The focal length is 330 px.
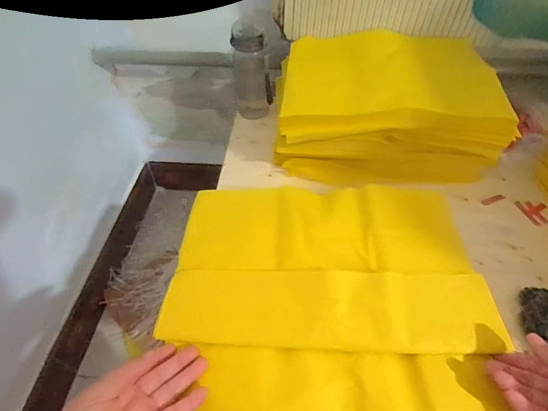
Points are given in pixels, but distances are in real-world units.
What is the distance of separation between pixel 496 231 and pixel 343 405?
1.252 ft

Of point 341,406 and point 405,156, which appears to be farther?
point 405,156

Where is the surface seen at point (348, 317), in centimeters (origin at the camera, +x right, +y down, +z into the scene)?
(7.8, 11.7, 34.6)

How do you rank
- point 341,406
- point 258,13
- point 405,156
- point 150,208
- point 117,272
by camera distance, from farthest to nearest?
point 150,208, point 117,272, point 258,13, point 405,156, point 341,406

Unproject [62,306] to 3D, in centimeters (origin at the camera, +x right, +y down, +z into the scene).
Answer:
(-46.1, 22.0, 72.1)

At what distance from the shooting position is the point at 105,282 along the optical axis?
0.870m

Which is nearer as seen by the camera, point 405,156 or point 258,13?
point 405,156

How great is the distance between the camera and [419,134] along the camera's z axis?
0.524 metres

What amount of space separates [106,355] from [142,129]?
2.091 ft

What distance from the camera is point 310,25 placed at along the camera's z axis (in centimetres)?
67.6

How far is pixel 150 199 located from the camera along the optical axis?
110.6cm

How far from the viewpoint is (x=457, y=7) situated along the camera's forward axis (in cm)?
63.9

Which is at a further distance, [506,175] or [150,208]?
[150,208]

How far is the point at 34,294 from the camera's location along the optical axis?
64.9 centimetres

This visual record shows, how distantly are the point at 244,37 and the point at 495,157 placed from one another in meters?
0.498

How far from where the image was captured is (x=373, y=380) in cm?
31.8

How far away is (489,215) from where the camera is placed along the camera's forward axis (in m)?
0.544

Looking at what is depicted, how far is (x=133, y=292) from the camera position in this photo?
90.9cm

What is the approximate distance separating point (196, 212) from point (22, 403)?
524 mm

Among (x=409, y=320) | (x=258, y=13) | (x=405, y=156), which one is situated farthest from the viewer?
(x=258, y=13)

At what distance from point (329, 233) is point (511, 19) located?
0.611 metres

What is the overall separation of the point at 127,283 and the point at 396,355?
78.5 centimetres

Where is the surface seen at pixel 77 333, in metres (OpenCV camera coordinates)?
(-0.452, 0.294, 0.761)
